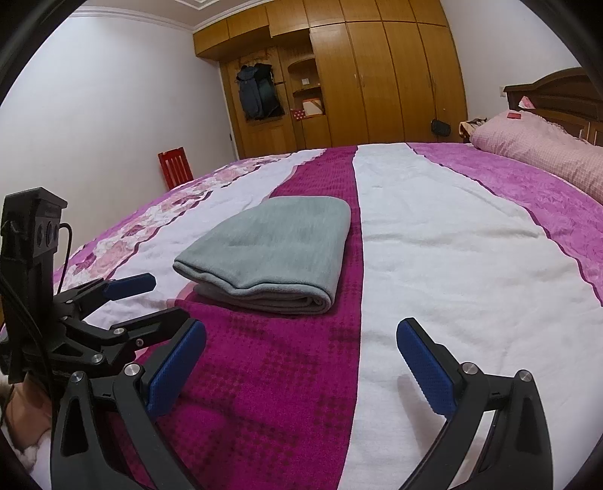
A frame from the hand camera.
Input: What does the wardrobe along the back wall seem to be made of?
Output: It seems to be made of wood.
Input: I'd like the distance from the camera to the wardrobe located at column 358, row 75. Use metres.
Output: 1.88 m
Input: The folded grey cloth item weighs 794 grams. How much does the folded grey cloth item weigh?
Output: It weighs 794 grams.
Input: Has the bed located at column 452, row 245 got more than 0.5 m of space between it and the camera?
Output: no
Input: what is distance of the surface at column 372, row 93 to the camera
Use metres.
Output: 1.96 m
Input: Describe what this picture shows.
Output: A bedroom seen from a gripper with blue-padded fingers, with a folded grey cloth on a bed covered in white, magenta and purple, and a large wardrobe behind it.
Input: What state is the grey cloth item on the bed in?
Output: It is neatly folded.
